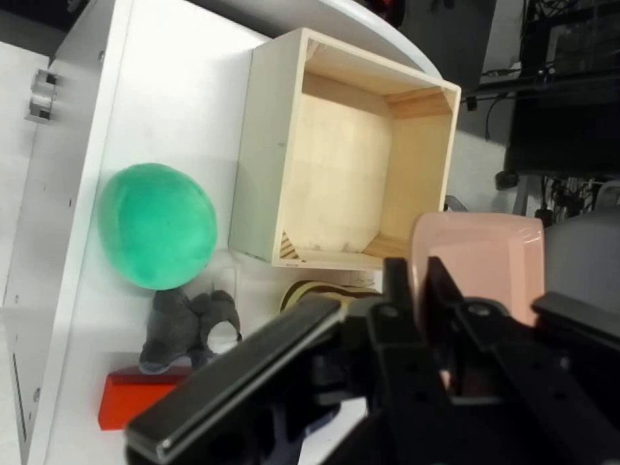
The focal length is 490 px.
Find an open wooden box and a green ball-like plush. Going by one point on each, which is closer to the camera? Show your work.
Open wooden box: pixel (342, 160), depth ≈ 37.0 cm
Green ball-like plush: pixel (158, 225), depth ≈ 24.3 cm
Depths: 24.3 < 37.0
Answer: green ball-like plush
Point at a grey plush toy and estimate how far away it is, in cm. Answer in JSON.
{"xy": [187, 328], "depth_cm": 29.1}
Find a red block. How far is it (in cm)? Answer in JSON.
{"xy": [134, 397], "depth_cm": 29.4}
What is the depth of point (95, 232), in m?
0.28
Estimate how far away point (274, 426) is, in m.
0.10
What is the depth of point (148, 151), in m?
0.29
